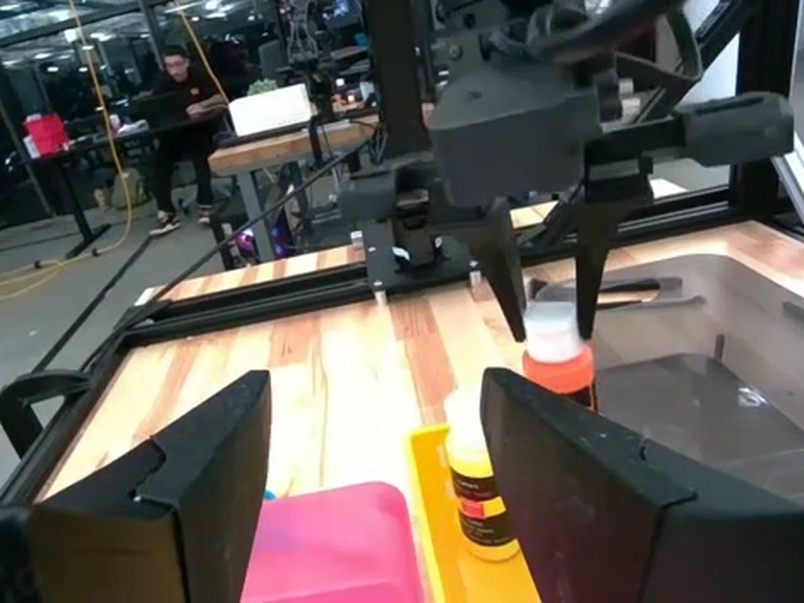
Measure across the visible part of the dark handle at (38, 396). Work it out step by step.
True size ≈ 9.1 cm
Opposite edges: (4, 430), (65, 371)
Size in pixels = √((65 - 4)² + (430 - 371)²) = 85 px
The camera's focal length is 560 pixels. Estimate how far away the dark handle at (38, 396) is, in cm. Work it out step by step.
Distance = focal length × true size / size in pixels = 560 × 9.1 / 85 = 60.0 cm
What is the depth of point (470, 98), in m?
0.20
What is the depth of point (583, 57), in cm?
17.4
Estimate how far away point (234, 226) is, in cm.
244.7
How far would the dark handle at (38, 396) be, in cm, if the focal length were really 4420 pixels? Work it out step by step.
Distance = focal length × true size / size in pixels = 4420 × 9.1 / 85 = 473.2 cm
